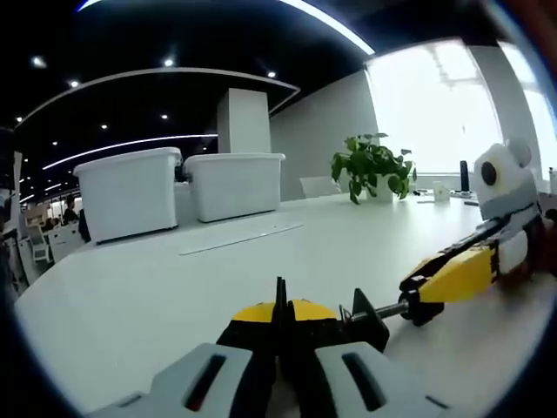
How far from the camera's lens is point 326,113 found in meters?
2.825

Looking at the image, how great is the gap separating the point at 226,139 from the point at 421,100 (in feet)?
9.733

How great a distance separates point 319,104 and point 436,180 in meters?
2.359

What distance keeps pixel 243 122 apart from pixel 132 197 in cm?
271.0

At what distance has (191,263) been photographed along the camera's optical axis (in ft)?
0.876

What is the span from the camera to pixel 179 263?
26.7cm

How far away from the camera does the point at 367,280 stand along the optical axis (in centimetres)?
17.5

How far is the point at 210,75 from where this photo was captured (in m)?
2.258

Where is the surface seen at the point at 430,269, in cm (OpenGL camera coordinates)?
(11.1, -4.3, -10.2)

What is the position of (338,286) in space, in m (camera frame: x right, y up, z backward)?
(0.057, -0.077, -0.177)

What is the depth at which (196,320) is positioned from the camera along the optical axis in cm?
13.0

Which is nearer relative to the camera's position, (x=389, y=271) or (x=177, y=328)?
(x=177, y=328)

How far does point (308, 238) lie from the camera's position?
0.358 metres

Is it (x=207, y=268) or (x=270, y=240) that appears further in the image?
(x=270, y=240)

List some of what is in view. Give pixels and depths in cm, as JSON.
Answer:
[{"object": "black knob", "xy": [418, 305], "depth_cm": 8.2}, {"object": "white desk", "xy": [173, 278], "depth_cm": 21.3}]

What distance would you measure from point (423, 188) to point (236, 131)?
9.245 feet

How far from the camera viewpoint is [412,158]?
5.957 ft

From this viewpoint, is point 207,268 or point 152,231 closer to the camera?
point 207,268
